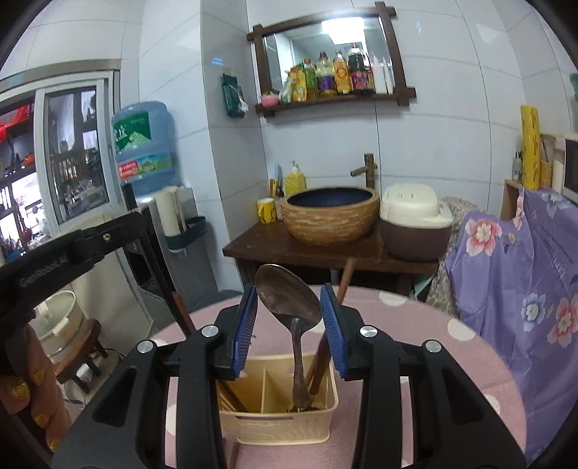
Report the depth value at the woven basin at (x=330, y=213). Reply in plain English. The distance from the camera to the woven basin at (x=330, y=213) is 67.9 centimeters.
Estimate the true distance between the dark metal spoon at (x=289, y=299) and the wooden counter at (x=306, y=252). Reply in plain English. The straight-line distance between the dark metal spoon at (x=289, y=299) and the wooden counter at (x=306, y=252) is 62.2 centimeters.
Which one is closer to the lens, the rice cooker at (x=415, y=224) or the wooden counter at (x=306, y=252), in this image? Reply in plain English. In this photo, of the rice cooker at (x=415, y=224) and the wooden counter at (x=306, y=252), the one closer to the camera is the rice cooker.
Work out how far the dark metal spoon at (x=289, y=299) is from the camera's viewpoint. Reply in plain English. Relative to the camera, the dark metal spoon at (x=289, y=299) sits at a depth of 13.1 centimeters.
